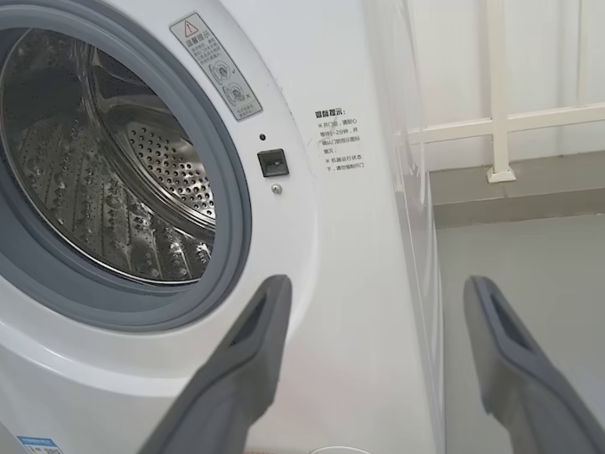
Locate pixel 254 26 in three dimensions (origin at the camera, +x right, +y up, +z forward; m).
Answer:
(-0.031, 0.131, 0.289)

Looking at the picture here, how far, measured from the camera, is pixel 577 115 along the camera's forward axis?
37.07 inches

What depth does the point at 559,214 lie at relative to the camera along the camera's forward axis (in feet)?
3.350

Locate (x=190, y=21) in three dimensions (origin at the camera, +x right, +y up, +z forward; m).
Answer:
(-0.078, 0.144, 0.315)

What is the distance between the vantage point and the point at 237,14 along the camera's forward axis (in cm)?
28.9

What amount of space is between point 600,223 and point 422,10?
655 mm

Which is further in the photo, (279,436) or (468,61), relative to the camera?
(468,61)

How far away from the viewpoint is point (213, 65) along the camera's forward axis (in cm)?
32.6

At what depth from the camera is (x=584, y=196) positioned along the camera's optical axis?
0.976 m

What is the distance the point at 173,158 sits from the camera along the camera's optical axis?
70.0cm

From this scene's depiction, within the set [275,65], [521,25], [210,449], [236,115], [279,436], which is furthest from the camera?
[521,25]

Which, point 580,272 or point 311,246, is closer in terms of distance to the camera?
point 311,246

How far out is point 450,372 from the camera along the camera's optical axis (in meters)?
0.670

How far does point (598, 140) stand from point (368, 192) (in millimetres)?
1069

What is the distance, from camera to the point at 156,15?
1.049 feet

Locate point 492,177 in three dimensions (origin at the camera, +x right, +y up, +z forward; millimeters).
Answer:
(479, 122, 1042)

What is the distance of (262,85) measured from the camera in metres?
0.322

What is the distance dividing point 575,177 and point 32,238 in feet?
3.653

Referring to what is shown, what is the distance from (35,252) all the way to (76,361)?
132 mm

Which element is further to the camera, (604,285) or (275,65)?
(604,285)

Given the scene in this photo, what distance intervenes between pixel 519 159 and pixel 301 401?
99.4 cm

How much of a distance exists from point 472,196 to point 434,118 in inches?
8.48

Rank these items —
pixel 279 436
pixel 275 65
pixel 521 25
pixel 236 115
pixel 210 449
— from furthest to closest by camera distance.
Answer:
pixel 521 25
pixel 279 436
pixel 236 115
pixel 275 65
pixel 210 449
